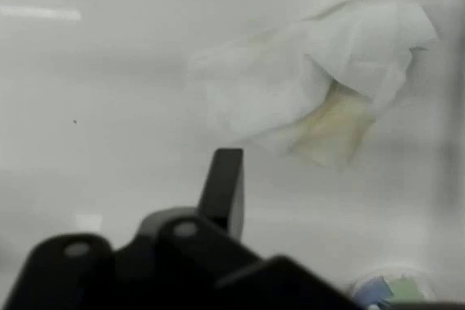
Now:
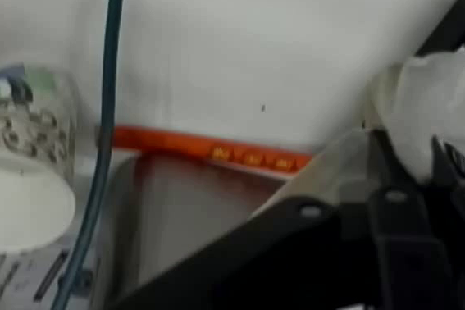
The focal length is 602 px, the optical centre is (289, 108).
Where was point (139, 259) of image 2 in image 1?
out of view
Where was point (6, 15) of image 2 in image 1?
[359, 237]
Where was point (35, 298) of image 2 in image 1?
out of view
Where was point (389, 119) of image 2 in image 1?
moved
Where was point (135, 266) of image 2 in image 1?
out of view
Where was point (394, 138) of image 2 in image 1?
on the gripper
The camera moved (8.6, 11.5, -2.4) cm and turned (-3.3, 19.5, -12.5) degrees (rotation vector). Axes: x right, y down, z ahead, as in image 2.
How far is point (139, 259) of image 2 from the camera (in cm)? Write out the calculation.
In image 1: out of view, so can't triangulate
Estimated depth ≈ 41.1 cm
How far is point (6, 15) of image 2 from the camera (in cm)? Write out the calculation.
In image 1: (359, 237)
Lens distortion: small
Corrected for the turn = (359, 237) rotated by (3.3, -19.5, 12.5) degrees = (127, 193)
Parallax in y = 193 - 15 = 178 px
Pixels from centre = 193 - 108 = 85 px
Depth = (focal length × move down - pixels from centre × move ahead) / parallax = (602 × 11.5 - 85 × (-2.4)) / 178 = (6923 - (-204)) / 178 = 7127 / 178 = 40.0 cm
